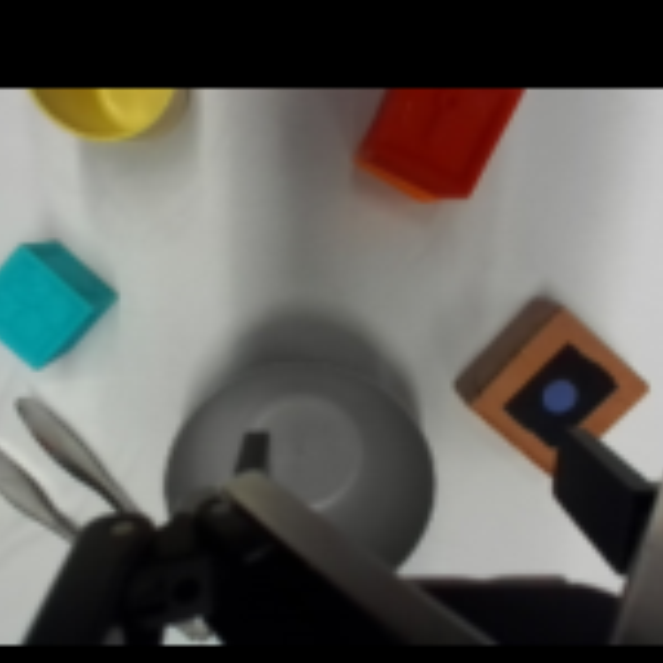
Give the depth of the spot at pixel x=320, y=382 relative to the camera. -> about 37.5 cm
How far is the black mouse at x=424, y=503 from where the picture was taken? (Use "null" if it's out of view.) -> null
Point to the round metal bowl, then give the depth in cm. (Use "null" if it's out of view.) -> x=302, y=453, 39.2 cm
What's the distance to the cube at x=41, y=302 from the camera position? (Use "null" if it's out of view.) -> about 31.7 cm
